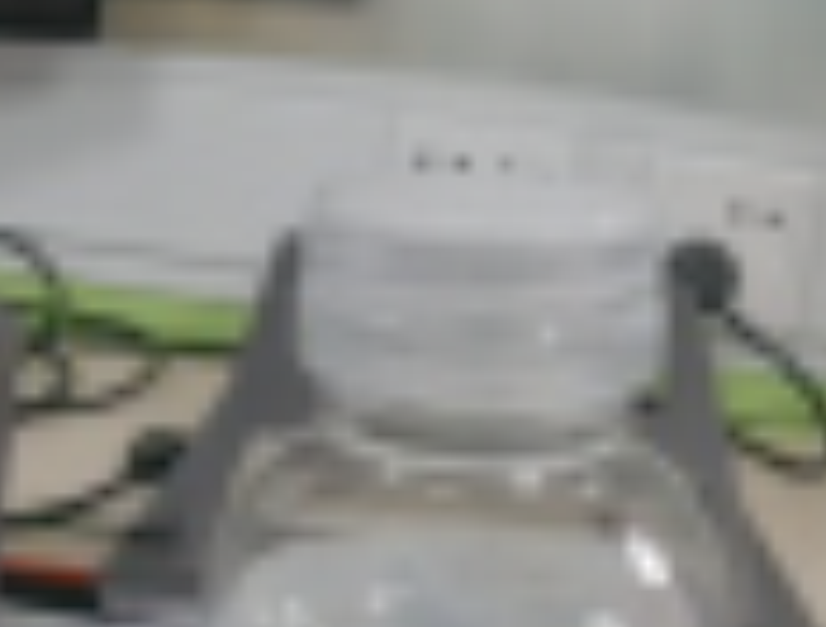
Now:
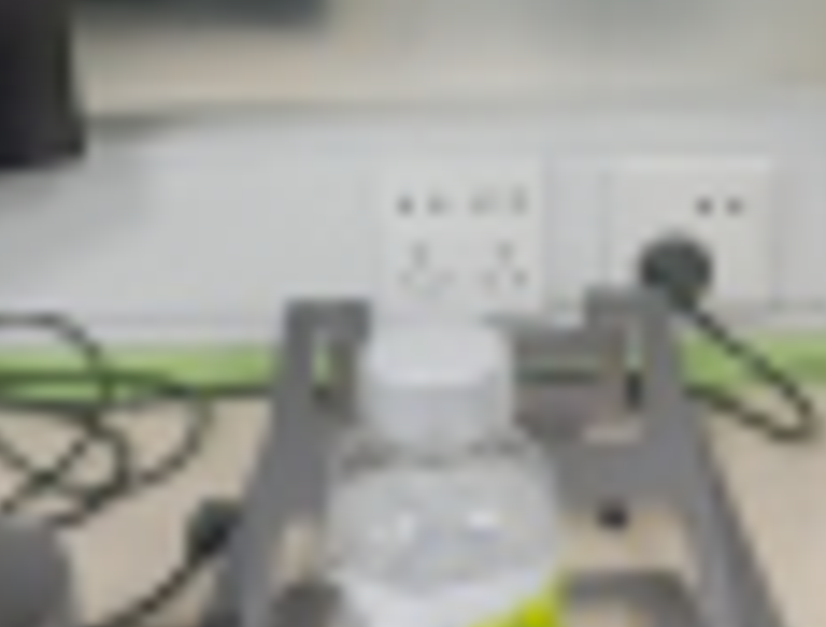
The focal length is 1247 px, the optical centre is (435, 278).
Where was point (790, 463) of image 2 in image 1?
[800, 496]
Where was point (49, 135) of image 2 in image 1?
[65, 3]
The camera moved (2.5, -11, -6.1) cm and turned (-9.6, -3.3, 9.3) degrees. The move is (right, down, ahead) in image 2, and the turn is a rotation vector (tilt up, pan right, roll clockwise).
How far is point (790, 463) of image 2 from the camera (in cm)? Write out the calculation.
Same point in image 1: (800, 496)
Lens distortion: too large to triangulate
Depth by eye ≈ 58.3 cm
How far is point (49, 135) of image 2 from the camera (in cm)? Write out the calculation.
Same point in image 1: (65, 3)
Lens distortion: too large to triangulate
Depth by eye ≈ 56.2 cm
